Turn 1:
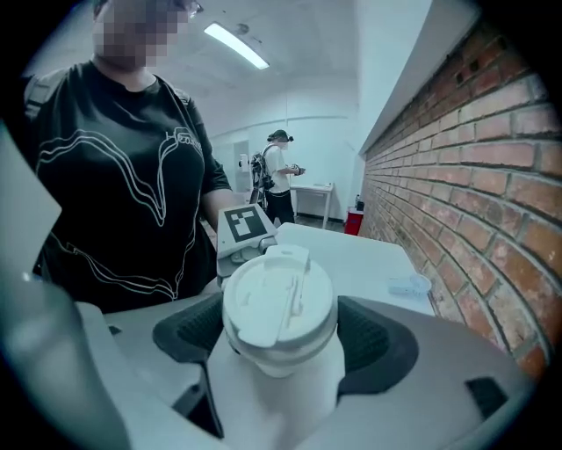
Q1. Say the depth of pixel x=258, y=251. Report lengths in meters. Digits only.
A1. 0.18

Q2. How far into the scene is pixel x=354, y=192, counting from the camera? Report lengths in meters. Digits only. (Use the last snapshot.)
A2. 2.18

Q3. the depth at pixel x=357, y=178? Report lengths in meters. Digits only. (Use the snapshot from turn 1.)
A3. 2.08

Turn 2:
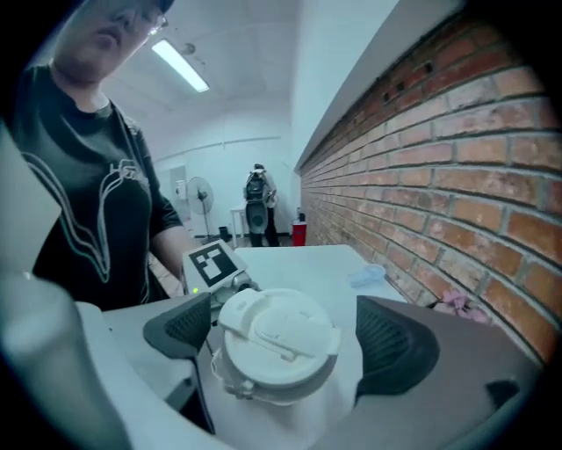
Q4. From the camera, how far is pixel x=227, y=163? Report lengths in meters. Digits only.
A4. 2.41

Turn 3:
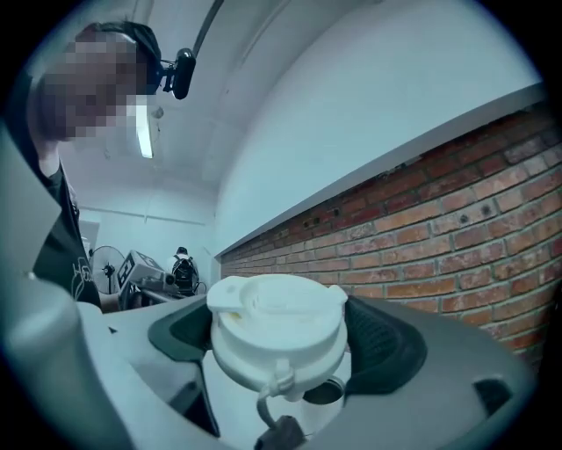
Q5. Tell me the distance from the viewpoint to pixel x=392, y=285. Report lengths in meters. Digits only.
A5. 0.34

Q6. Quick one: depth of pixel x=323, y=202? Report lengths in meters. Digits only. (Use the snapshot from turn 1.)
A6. 2.57

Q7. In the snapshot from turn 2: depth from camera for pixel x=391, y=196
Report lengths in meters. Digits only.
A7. 0.35

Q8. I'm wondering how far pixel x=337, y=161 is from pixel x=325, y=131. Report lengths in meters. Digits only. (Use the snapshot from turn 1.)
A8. 0.59

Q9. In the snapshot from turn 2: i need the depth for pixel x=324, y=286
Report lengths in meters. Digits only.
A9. 0.37

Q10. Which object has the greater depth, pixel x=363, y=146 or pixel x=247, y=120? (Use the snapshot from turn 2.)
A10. pixel x=247, y=120

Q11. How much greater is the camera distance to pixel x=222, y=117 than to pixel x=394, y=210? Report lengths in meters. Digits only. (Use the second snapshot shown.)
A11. 1.78

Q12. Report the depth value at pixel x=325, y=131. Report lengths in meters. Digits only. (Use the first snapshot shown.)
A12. 2.03

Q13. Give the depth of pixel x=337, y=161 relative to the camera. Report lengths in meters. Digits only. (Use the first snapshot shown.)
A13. 2.16

